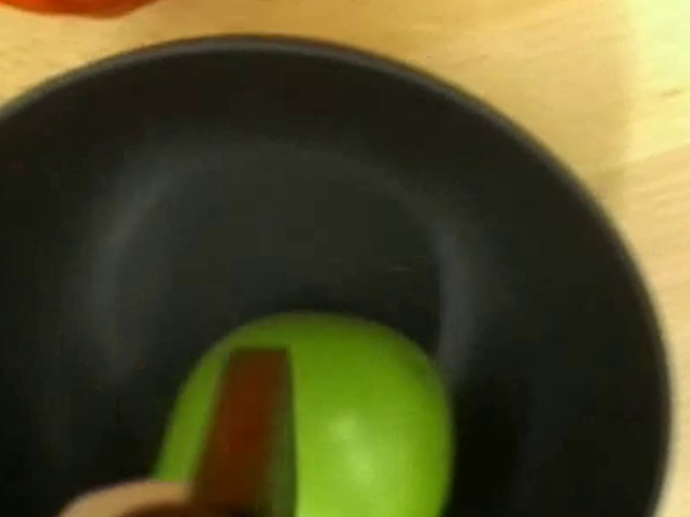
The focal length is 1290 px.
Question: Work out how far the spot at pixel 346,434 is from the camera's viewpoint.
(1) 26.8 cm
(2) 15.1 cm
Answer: (1) 26.8 cm

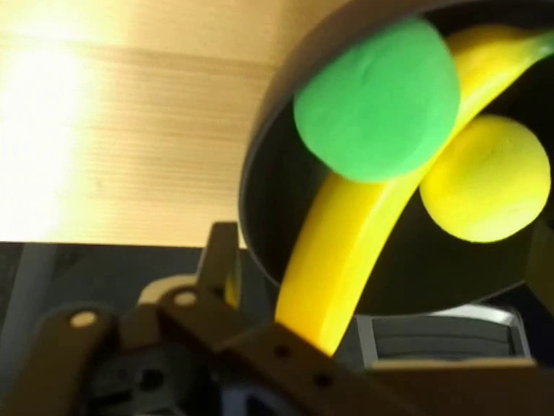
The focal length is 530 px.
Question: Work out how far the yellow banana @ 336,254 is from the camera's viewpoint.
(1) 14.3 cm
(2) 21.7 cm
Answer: (2) 21.7 cm

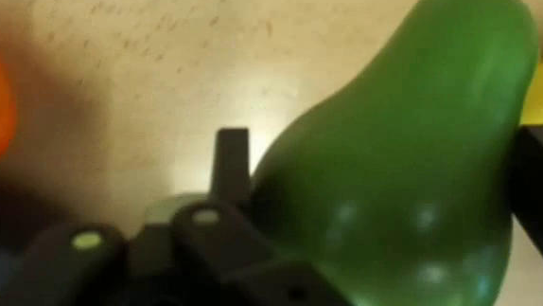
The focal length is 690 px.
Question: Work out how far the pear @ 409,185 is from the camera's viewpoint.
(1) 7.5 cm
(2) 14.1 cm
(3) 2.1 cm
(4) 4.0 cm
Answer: (2) 14.1 cm

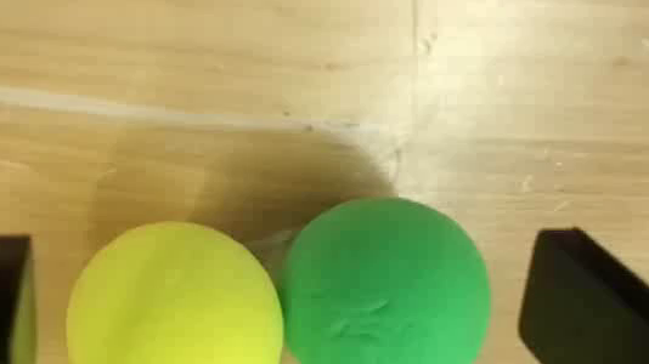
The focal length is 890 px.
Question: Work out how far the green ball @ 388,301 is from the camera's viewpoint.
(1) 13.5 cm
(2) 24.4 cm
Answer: (2) 24.4 cm

